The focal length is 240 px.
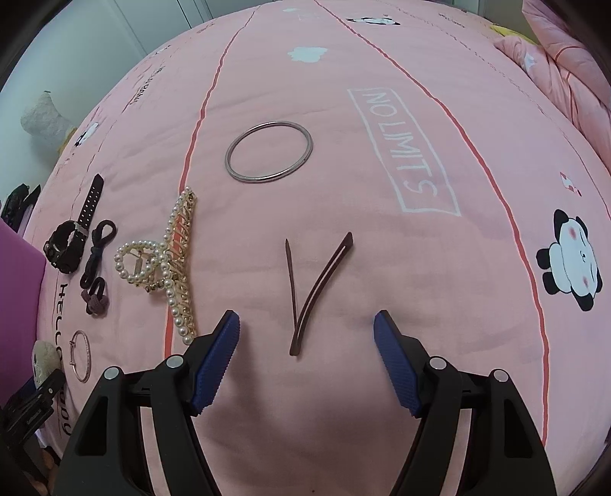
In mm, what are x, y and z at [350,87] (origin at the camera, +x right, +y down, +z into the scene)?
(45, -179, 192)

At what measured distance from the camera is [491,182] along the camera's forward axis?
0.434 feet

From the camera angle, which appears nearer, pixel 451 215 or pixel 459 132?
pixel 451 215

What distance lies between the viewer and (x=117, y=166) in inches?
8.65

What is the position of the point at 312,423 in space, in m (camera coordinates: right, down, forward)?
(0.003, 0.085, 0.101)

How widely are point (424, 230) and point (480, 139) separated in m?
0.128

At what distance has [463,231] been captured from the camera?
0.406ft

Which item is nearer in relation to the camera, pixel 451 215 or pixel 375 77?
pixel 451 215

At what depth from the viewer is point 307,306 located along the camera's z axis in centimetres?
12.2

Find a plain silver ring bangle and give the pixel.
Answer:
[269, 152]

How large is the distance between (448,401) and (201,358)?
0.285 ft

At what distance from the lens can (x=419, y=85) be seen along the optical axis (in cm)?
18.4

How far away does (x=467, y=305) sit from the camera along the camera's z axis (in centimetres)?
10.9

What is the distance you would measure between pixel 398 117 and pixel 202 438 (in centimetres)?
28.3

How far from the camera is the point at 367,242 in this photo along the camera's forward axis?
0.430 ft

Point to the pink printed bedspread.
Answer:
(382, 57)

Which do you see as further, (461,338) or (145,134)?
(145,134)

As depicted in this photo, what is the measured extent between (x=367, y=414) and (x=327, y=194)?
13.2 centimetres

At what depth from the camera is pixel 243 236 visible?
0.480 feet
